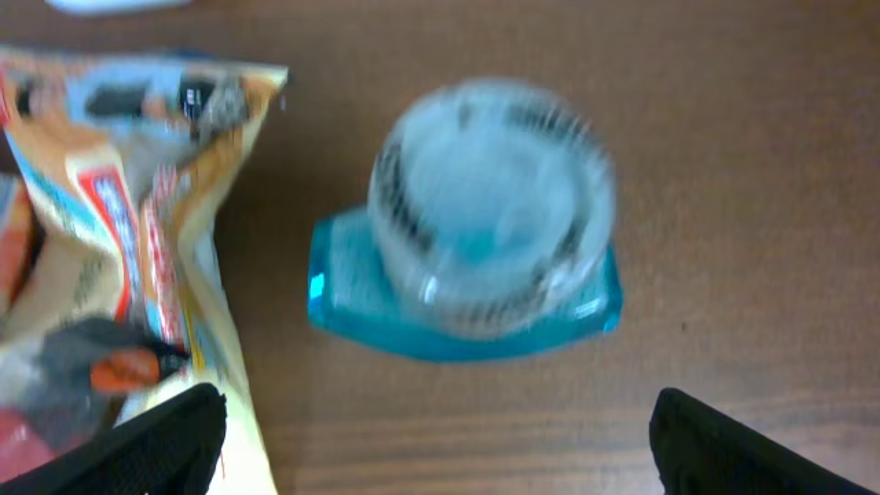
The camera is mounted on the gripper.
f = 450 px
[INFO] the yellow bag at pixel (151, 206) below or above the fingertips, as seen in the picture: above
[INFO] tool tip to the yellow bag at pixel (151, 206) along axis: 7.8 centimetres
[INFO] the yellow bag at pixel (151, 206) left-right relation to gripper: left
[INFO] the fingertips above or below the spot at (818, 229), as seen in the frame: below
